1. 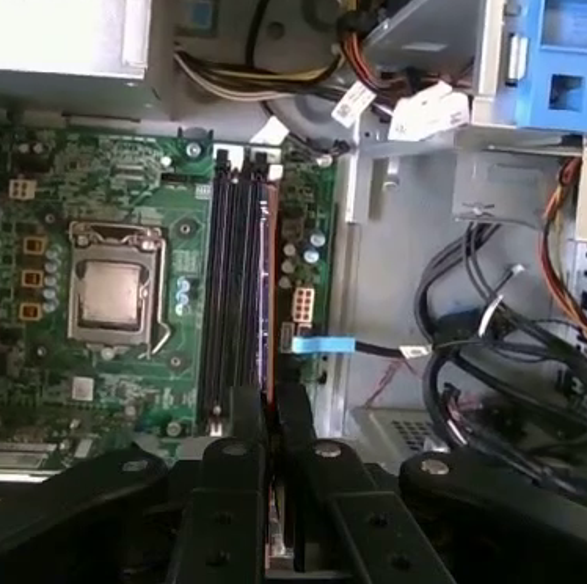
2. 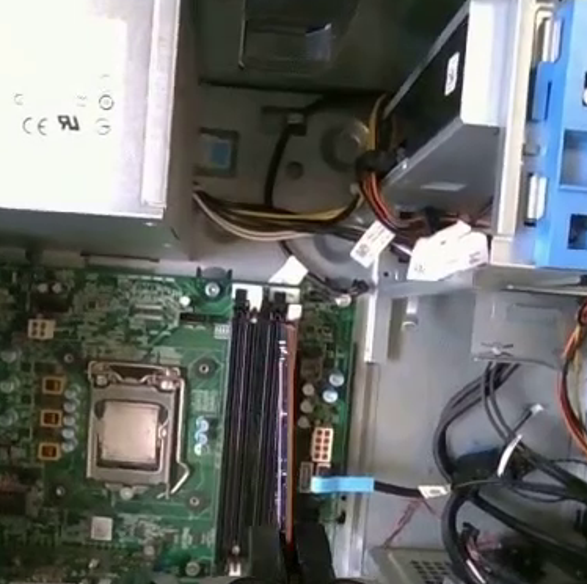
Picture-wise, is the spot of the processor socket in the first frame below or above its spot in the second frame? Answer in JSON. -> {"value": "above"}
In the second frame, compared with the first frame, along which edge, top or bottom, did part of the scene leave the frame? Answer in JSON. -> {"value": "bottom"}
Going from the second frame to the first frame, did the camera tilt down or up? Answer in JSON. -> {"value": "down"}
